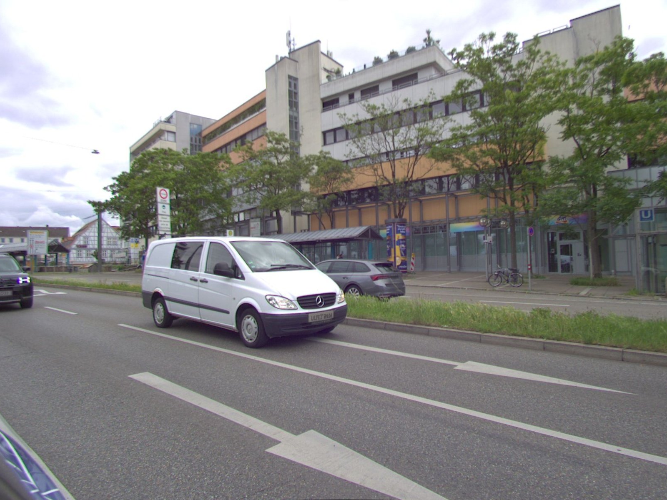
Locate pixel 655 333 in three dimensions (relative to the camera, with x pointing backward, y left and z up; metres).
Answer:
(-5.66, -4.49, -1.14)

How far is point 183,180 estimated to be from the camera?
43110 mm

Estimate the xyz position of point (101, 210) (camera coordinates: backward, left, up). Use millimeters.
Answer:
(-46294, 25344, 4179)

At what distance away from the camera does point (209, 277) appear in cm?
763

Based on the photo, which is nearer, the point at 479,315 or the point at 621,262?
the point at 479,315

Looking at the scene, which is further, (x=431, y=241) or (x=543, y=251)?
(x=431, y=241)

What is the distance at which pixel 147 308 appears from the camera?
9.37m

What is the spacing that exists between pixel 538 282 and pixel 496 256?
1036cm

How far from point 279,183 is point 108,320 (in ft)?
97.7

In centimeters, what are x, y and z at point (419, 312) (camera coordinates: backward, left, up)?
(-836, -174, -122)

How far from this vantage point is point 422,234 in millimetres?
35177

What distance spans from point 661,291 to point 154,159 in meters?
43.7

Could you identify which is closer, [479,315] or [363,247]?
[479,315]

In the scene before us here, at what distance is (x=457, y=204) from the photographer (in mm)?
35626

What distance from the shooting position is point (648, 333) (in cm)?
576

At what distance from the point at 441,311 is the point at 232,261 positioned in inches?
179

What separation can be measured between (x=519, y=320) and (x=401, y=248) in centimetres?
2244

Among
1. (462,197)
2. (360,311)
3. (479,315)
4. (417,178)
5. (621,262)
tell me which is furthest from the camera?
(417,178)

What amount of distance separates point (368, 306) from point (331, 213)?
28019 millimetres

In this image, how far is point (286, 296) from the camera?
743 cm

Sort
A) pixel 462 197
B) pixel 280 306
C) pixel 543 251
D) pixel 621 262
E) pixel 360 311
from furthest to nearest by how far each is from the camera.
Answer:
pixel 462 197
pixel 543 251
pixel 621 262
pixel 360 311
pixel 280 306

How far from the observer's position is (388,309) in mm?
9160

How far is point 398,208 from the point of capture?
3363cm
